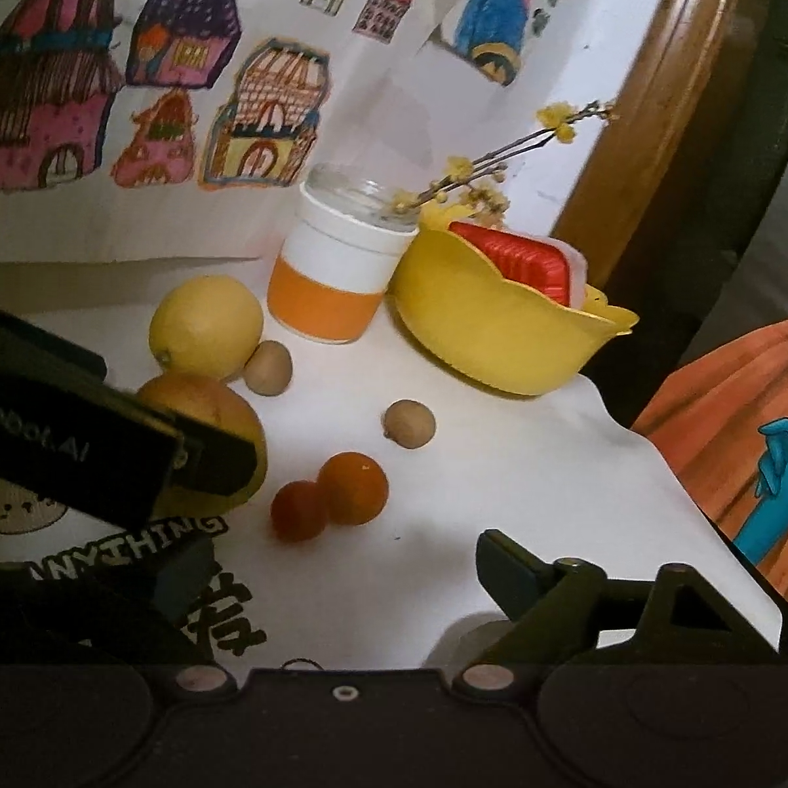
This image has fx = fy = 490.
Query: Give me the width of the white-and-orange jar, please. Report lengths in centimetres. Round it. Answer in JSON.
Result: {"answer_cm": 7}
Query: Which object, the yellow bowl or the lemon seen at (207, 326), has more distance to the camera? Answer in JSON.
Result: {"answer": "yellow bowl"}
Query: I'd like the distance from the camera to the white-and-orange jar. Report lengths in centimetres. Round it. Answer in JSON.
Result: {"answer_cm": 30}
